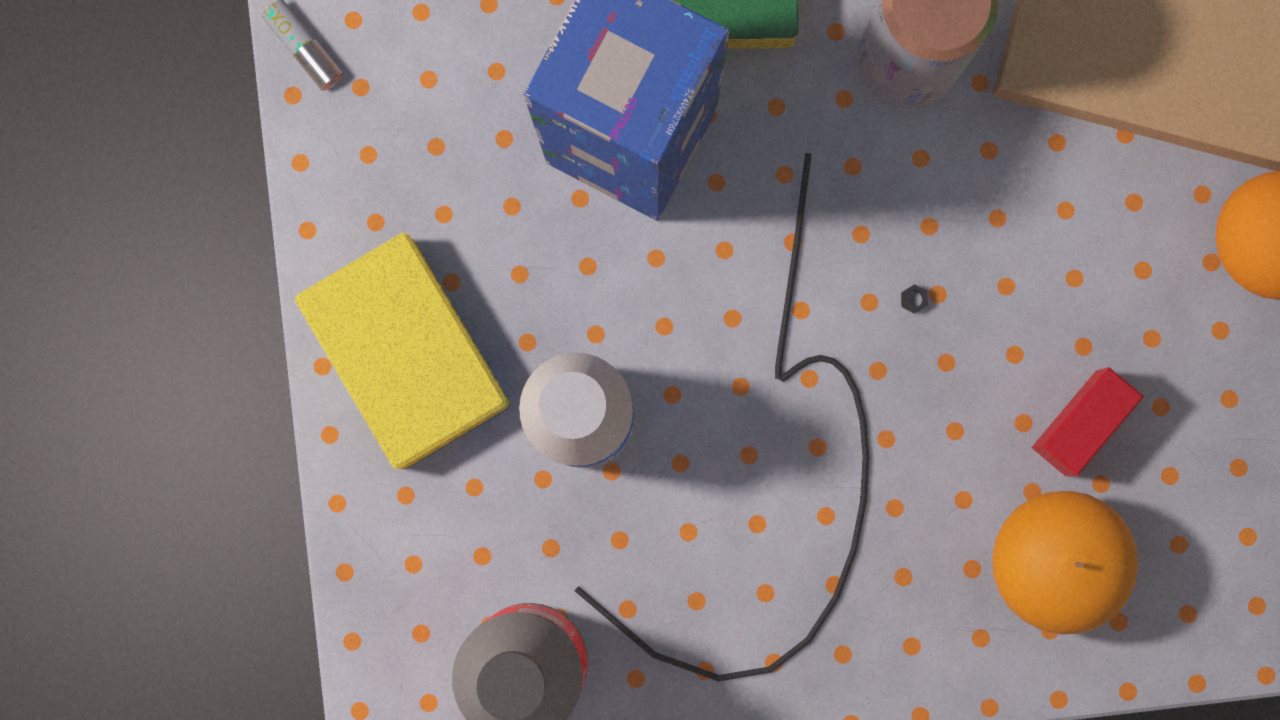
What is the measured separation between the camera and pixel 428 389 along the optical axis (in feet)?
3.643

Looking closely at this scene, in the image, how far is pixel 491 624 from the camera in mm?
1032

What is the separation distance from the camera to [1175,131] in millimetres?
1124

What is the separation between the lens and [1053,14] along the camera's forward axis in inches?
44.42

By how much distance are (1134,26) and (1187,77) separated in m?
0.037

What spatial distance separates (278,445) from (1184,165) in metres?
1.033

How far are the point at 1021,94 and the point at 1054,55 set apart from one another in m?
0.026

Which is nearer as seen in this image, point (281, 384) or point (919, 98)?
point (919, 98)

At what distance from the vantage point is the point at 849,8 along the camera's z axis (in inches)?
45.41

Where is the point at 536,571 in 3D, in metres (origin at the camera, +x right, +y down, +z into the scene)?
(-0.053, 0.107, 1.138)

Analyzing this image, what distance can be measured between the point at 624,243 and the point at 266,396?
89.2cm

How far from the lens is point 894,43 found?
1.028 meters

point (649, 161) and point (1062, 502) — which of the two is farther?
point (1062, 502)

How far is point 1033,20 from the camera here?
44.41 inches

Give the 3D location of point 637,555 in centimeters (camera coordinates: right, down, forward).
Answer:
(-0.1, 9.9, 113.8)

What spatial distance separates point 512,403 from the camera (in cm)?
114.3

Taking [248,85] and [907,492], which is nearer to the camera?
[907,492]
